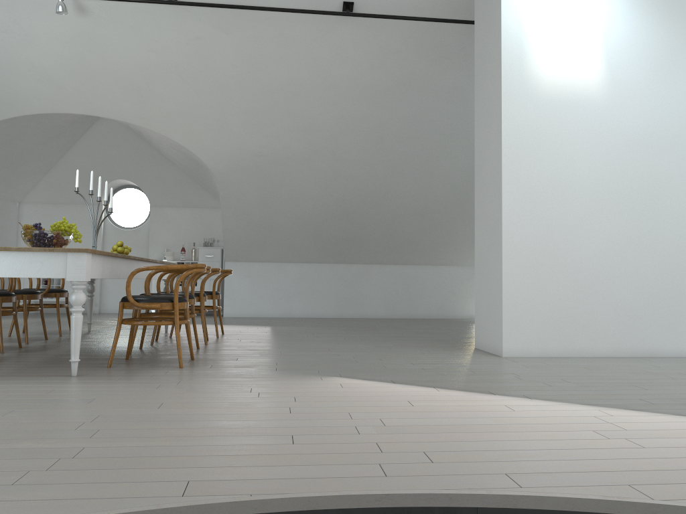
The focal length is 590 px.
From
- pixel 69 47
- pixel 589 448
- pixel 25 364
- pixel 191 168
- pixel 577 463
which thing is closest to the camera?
pixel 577 463

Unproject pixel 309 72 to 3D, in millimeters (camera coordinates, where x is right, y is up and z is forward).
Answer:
(-406, 2002, 7131)

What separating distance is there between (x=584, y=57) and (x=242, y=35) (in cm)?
365

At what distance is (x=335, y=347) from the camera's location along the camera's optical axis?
5572mm

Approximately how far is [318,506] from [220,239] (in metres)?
9.10

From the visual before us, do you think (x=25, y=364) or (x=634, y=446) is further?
(x=25, y=364)

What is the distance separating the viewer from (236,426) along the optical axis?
2.50 m

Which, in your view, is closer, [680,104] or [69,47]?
[680,104]

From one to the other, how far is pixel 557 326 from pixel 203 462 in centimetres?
384

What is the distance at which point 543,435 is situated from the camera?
2.43 meters

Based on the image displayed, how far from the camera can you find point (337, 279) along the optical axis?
10.00 meters

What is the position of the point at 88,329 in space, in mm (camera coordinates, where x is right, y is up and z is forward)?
(-2907, -1032, 6772)

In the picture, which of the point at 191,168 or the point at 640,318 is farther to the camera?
the point at 191,168

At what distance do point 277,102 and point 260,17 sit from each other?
1.14m

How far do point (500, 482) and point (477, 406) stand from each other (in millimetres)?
1153

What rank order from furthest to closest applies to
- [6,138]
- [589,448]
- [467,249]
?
[467,249] → [6,138] → [589,448]

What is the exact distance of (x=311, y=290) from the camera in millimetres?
9932

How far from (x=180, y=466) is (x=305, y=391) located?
139 cm

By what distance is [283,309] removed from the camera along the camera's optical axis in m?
9.86

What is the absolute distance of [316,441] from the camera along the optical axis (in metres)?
2.29

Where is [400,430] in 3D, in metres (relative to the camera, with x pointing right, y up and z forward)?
(0.24, -0.80, 2.48)

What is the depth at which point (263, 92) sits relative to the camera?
7.32m

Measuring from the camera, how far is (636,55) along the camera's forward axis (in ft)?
17.5
